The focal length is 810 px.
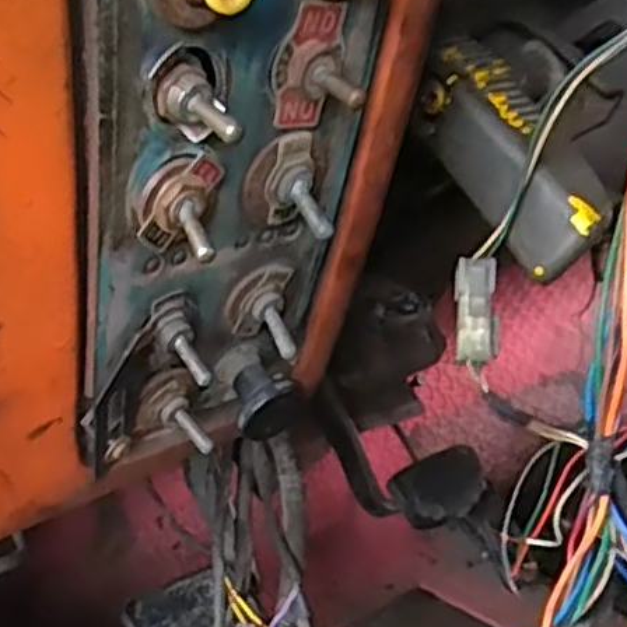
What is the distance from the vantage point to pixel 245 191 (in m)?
0.25

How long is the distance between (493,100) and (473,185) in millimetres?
29

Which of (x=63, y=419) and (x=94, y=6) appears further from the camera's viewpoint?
(x=63, y=419)

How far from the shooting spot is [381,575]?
2.722 feet

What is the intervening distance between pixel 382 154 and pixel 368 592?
0.63 m

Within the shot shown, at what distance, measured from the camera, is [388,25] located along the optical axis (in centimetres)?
25.1

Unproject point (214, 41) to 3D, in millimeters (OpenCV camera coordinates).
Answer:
(-26, -68, 214)

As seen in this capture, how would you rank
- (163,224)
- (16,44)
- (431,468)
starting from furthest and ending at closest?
1. (431,468)
2. (163,224)
3. (16,44)

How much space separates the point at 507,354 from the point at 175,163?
86.4cm

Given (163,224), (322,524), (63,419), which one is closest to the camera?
(163,224)

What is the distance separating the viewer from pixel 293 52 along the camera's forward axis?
0.762 feet

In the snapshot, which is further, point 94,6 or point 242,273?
point 242,273

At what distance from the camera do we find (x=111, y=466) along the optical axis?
0.29m

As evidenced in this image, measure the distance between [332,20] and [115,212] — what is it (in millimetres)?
78

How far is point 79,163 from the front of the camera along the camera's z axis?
0.21 metres

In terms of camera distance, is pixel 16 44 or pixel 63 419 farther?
pixel 63 419

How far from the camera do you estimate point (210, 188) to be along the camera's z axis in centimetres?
23.5

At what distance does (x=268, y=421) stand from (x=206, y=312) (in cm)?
4.8

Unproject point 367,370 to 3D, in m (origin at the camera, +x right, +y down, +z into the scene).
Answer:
(0.030, 0.035, 0.503)

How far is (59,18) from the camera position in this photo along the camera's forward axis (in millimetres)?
185

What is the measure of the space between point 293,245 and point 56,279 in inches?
3.48

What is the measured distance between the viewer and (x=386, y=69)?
0.853ft

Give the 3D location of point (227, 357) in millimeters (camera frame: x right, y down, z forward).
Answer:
(-32, 16, 299)
